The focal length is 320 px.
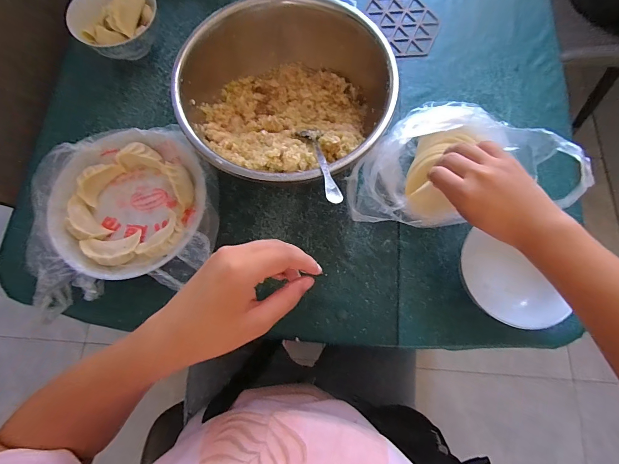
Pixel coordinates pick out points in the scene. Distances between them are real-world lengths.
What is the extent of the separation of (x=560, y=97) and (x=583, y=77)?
0.83m

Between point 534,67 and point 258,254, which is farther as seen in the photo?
point 534,67

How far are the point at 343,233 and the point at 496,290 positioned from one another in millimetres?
192

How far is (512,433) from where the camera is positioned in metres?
1.03

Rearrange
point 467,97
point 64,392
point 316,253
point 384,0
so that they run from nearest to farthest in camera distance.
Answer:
1. point 64,392
2. point 316,253
3. point 467,97
4. point 384,0

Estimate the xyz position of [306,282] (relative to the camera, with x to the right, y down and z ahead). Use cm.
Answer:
(-0.2, 4.1, 26.6)

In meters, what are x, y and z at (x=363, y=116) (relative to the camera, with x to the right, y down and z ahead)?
(0.074, -0.160, 0.439)

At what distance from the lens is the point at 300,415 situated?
0.955 ft

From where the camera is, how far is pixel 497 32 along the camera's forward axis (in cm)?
50.1

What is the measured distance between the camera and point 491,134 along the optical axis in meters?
0.41

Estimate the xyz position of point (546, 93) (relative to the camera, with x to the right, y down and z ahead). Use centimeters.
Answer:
(35.4, -20.9, 47.7)

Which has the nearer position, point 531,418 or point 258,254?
point 258,254

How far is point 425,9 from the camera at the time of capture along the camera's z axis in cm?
52.5

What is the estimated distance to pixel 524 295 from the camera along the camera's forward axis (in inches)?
14.83

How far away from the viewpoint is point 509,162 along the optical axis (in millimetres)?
319

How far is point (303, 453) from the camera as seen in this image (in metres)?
0.26

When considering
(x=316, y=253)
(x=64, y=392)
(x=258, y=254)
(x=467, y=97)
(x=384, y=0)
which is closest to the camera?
(x=258, y=254)

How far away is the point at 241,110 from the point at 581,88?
1.21 meters

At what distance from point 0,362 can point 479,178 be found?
5.977ft

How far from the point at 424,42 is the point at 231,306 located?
50.8cm

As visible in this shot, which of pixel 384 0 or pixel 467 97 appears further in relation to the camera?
pixel 384 0

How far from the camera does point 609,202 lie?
1254 millimetres

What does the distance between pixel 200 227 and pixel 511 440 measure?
118.4cm
